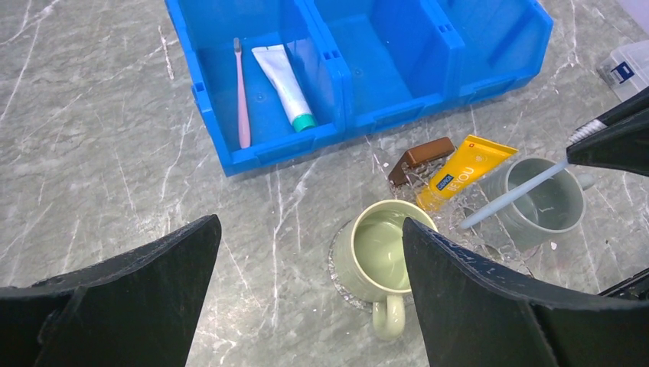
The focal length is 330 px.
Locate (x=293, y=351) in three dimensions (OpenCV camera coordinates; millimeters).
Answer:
(-33, 180, 357)

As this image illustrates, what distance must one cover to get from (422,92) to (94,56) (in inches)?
18.63

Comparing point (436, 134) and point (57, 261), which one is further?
point (436, 134)

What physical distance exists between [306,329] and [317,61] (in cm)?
30.6

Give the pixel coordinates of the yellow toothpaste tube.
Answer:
(462, 173)

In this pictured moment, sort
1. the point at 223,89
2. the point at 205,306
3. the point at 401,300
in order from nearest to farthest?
the point at 401,300, the point at 205,306, the point at 223,89

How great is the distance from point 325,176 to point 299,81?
0.146m

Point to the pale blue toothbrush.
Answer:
(511, 195)

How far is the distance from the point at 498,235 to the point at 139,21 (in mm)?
584

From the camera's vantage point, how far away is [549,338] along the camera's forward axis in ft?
0.177

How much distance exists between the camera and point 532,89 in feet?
1.735

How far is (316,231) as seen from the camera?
40.8cm

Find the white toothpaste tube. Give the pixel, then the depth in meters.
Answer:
(284,74), 0.455 meters

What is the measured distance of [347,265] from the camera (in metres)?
0.334

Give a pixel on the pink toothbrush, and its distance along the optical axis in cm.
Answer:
[242,95], 45.6 cm

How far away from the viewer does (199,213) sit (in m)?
0.402

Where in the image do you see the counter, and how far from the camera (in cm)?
[100, 138], 42.5 cm

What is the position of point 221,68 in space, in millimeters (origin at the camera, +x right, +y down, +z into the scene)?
(-148, -170, 478)

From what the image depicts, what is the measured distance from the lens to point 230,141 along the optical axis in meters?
0.437

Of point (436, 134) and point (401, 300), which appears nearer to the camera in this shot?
point (401, 300)

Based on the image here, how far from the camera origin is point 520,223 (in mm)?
350

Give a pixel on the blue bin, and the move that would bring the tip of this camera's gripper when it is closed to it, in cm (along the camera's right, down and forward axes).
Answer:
(265, 157), offset (-6.3, -5.1, 24.0)

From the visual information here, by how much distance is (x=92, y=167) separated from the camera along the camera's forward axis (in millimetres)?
410
